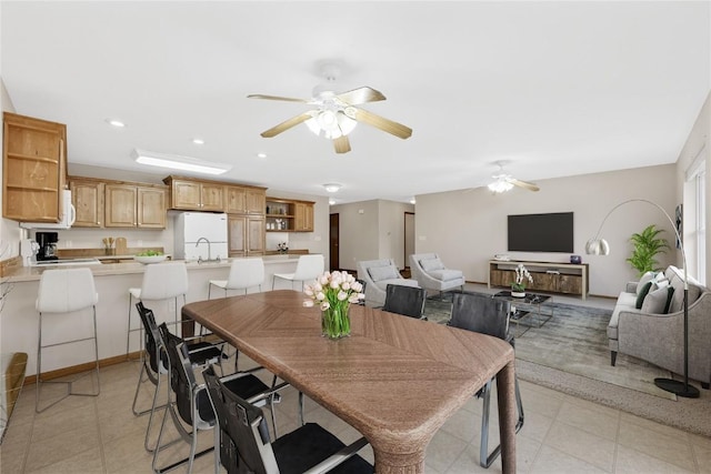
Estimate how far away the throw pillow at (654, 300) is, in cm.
292.0
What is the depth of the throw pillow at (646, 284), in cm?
407.8
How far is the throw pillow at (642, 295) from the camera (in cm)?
345.9
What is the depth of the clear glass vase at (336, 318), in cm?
167.6
